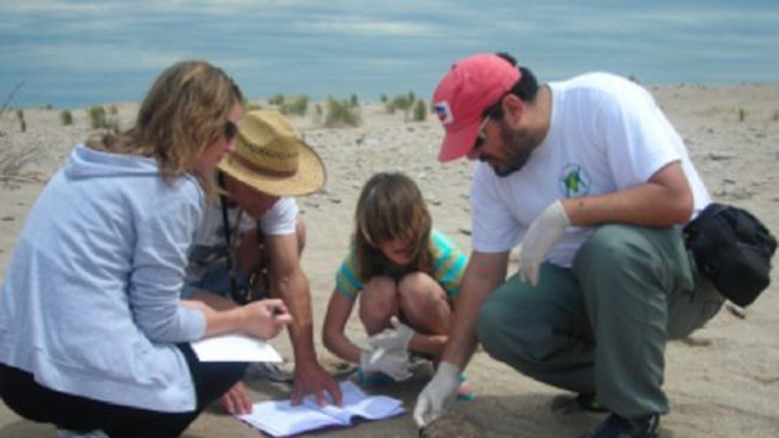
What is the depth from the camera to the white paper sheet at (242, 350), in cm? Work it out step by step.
Opposite edges: (192, 348), (276, 349)
Actual span across the line of sight: about 23.6 cm
Apparent span = sqrt((276 - 192)^2 + (349 - 348)^2) = 84 px
Focal length: about 900 px
Distance from the camera = focal length * actual span / apparent span = 900 * 23.6 / 84 = 252.9 cm
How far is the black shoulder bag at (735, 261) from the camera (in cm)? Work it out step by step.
Opposite edges: (699, 212), (769, 285)
Actual span across the line of sight: about 30.1 cm
Apparent span = sqrt((769 - 699)^2 + (285 - 212)^2) = 101 px
Distance from the camera = focal length * actual span / apparent span = 900 * 30.1 / 101 = 268.2 cm
